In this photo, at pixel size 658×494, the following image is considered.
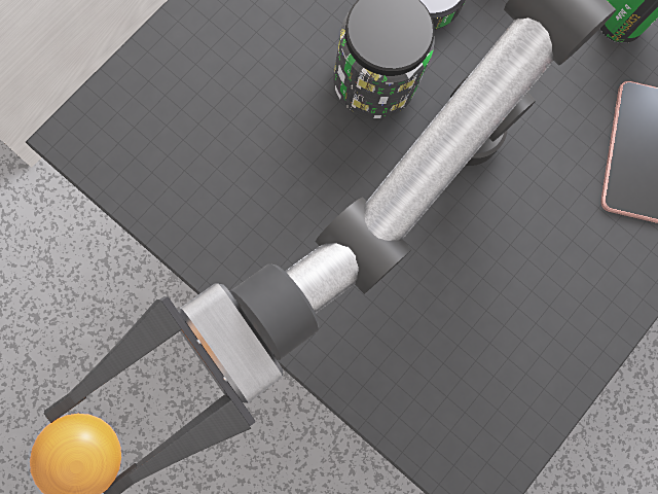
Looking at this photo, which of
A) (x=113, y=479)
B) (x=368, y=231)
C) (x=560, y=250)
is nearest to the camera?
(x=113, y=479)

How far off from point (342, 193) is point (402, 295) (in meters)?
0.121

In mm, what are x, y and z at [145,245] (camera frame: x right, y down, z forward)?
(-184, -2, 784)

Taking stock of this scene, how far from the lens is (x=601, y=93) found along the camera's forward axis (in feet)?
2.773

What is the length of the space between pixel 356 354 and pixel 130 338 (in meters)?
0.279

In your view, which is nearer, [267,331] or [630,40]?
[267,331]

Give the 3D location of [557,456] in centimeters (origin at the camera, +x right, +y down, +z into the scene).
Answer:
(40.8, 37.3, 139.1)

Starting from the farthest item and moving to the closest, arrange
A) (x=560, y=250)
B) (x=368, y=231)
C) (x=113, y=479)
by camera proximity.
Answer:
(x=560, y=250) > (x=368, y=231) > (x=113, y=479)

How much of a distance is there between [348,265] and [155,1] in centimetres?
94.3

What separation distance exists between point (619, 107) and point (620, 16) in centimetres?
9.3

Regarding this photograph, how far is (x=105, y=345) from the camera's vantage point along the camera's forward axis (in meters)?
1.378

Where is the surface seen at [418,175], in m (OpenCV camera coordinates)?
(0.068, -0.054, 0.590)

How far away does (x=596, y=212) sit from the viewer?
82.0 centimetres

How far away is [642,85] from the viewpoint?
841mm

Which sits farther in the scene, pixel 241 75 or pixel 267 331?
pixel 241 75

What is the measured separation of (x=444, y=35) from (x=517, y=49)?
301 mm

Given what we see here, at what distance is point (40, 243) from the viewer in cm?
140.4

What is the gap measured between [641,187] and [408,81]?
28.2 centimetres

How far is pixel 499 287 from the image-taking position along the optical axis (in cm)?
79.8

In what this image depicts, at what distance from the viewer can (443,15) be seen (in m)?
0.816

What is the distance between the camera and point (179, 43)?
2.708 ft

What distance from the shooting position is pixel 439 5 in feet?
2.671

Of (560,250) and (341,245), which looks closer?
(341,245)
